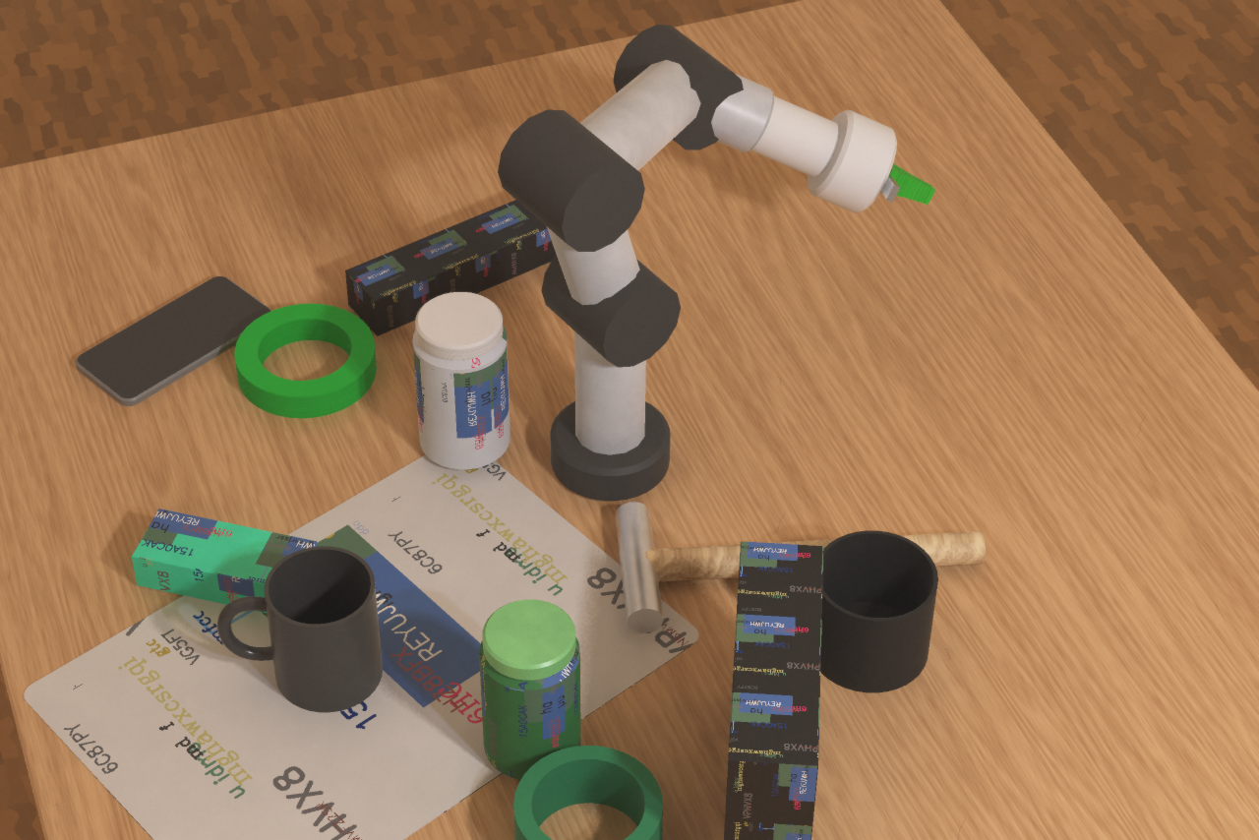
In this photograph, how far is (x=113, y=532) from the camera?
192.5 centimetres

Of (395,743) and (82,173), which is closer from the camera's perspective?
(395,743)

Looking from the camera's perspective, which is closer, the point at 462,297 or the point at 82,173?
the point at 462,297

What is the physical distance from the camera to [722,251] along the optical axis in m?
2.176

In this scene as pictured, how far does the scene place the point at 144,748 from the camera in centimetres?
177.1

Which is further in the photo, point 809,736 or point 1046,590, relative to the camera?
point 1046,590

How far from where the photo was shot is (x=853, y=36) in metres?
2.411

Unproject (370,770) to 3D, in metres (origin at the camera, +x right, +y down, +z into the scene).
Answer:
(-0.181, 0.245, 1.758)

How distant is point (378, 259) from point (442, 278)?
2.25 inches

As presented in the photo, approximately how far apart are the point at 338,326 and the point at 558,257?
319 millimetres

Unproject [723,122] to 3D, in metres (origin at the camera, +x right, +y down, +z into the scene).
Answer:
(0.074, -0.234, 1.977)

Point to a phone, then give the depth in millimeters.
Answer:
(171,341), 2072 millimeters

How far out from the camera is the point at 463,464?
196.4 centimetres

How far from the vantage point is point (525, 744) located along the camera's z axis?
171.7cm

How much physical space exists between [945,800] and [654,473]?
1.188ft

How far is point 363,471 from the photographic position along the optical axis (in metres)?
1.975

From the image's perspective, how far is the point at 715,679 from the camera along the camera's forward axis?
1823 mm

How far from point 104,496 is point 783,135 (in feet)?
1.976
